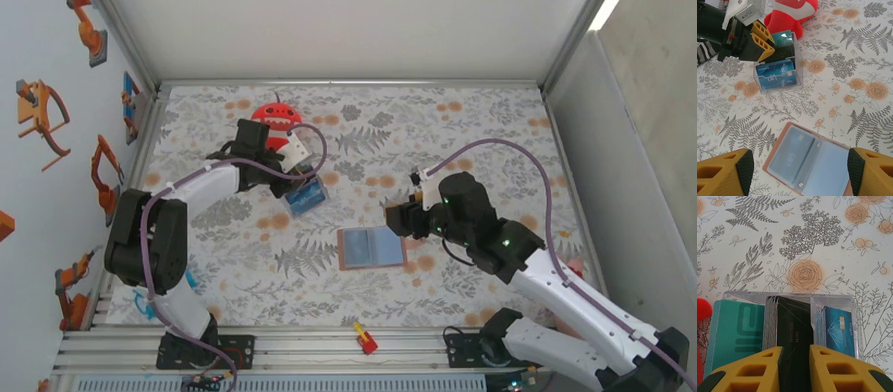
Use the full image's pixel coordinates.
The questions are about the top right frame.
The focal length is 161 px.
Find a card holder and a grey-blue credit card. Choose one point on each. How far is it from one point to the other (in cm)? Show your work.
Card holder: pixel (809, 161), depth ≈ 28.1 cm
Grey-blue credit card: pixel (791, 157), depth ≈ 29.3 cm
Offset in the image plane ≈ 3.3 cm
Depth offset = 29.3 − 28.1 = 1.2 cm
Straight-line distance = √(offset in the image plane² + depth offset²) = √(3.3² + 1.2²) = 3.5 cm
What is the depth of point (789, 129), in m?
0.321
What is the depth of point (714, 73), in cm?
48.2
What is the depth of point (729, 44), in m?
0.280
